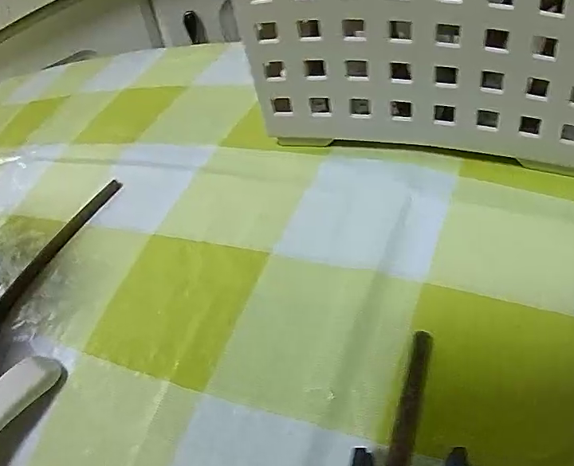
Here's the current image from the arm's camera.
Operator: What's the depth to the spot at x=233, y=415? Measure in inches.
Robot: Approx. 5.5 in
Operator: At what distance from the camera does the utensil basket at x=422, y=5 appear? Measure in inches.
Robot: Approx. 6.0 in
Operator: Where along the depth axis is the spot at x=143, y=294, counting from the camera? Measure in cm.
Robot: Approx. 18.1 cm
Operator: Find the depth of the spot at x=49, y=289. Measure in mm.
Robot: Approx. 198 mm
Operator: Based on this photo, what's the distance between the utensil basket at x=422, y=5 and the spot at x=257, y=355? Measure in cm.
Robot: Approx. 12.8 cm
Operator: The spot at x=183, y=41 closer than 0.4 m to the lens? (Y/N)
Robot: N
